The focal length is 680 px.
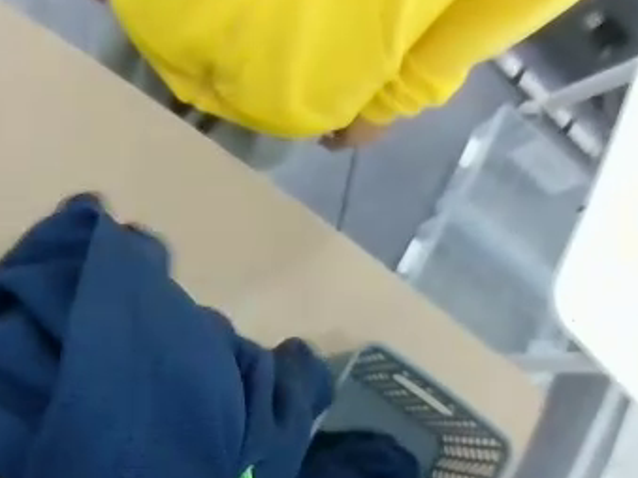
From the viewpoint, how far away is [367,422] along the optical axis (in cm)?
76.5

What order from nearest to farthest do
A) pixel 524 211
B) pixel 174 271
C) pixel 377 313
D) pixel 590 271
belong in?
pixel 174 271 < pixel 377 313 < pixel 590 271 < pixel 524 211

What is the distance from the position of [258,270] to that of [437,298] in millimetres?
1168

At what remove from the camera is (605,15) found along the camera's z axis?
2.013m

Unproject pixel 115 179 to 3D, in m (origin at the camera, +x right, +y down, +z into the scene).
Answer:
(-0.214, -0.066, 0.707)

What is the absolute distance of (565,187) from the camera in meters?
2.049

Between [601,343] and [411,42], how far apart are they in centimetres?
52.2

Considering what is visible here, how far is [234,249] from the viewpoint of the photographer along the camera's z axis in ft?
2.443

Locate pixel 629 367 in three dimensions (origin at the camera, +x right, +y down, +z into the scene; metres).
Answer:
(0.477, 0.180, 0.962)

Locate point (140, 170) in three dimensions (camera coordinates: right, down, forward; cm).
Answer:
(-19.0, -7.7, 72.0)

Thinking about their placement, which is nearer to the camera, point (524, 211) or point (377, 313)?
point (377, 313)

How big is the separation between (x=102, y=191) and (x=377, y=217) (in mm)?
1216

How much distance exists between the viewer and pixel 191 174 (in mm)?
741

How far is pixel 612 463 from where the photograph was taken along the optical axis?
192.2cm

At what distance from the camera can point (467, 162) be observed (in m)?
1.856

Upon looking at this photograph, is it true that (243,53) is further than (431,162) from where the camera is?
No

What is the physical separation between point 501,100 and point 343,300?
1.536 meters

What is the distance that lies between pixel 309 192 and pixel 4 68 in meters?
1.153

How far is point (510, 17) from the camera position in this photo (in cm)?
67.3

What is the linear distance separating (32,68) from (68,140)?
0.094 m

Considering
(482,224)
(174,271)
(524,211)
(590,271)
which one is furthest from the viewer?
(524,211)

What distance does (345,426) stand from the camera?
0.752 meters

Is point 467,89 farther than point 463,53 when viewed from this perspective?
Yes
